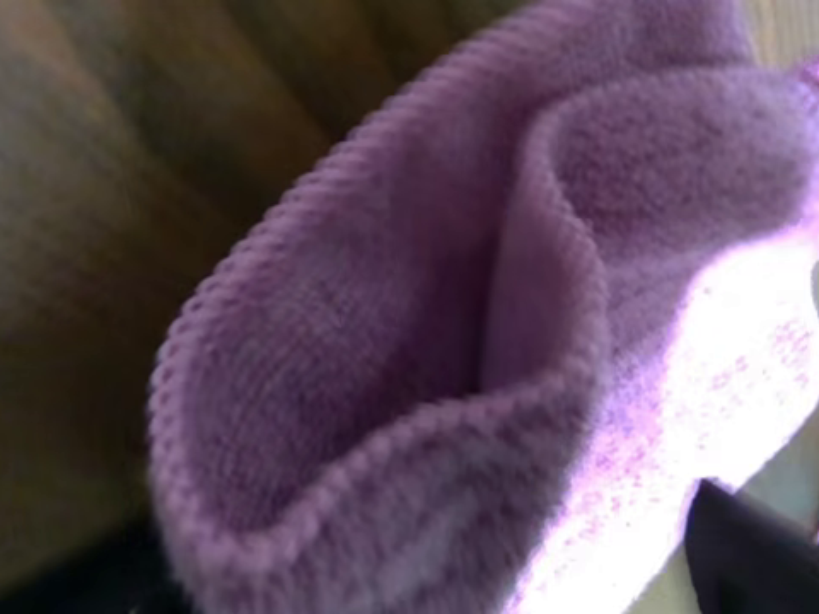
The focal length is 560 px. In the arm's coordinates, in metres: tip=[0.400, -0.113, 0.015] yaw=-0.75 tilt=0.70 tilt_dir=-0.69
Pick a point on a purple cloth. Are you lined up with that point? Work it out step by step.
Purple cloth: at (495, 341)
Spot straight below the gripper: (366, 432)
Gap right in the picture ~ 0.009 m
Gap up in the picture ~ 0.029 m
Picture right, in the arm's axes = (cos(yaw), sin(yaw)) = (cos(-0.75), sin(-0.75)) = (0.732, -0.682)
Picture up, in the arm's axes = (-sin(yaw), cos(yaw)) = (0.682, 0.732)
Move = gap right * picture right + gap up * picture up = 0.009 * (0.732, -0.682) + 0.029 * (0.682, 0.732) = (0.026, 0.015) m
New position = tip + move = (0.400, -0.113) + (0.026, 0.015) = (0.426, -0.098) m
Length of the move = sqrt(0.026**2 + 0.015**2) = 0.030 m
Lined up (within 0.02 m)? 0.030 >= 0.02, so no
